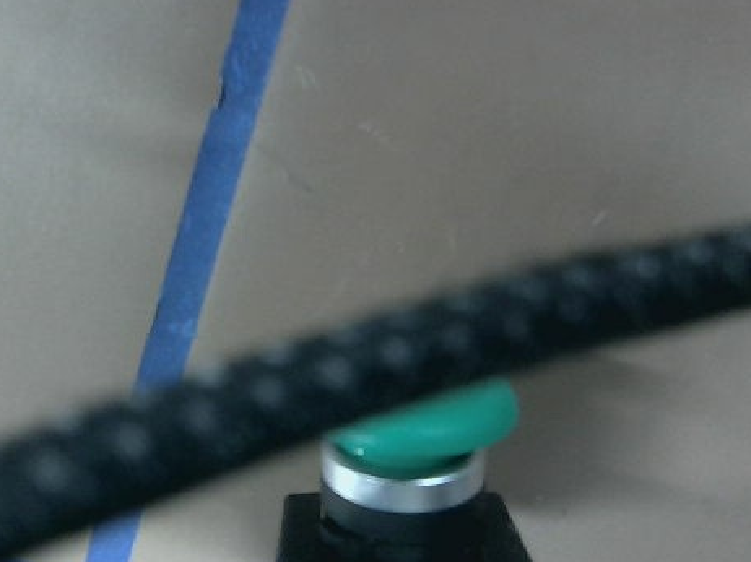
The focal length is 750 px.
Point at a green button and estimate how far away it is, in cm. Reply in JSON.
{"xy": [405, 442], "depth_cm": 13.4}
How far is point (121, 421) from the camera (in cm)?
16.9
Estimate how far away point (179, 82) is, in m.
0.163
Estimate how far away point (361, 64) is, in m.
0.161
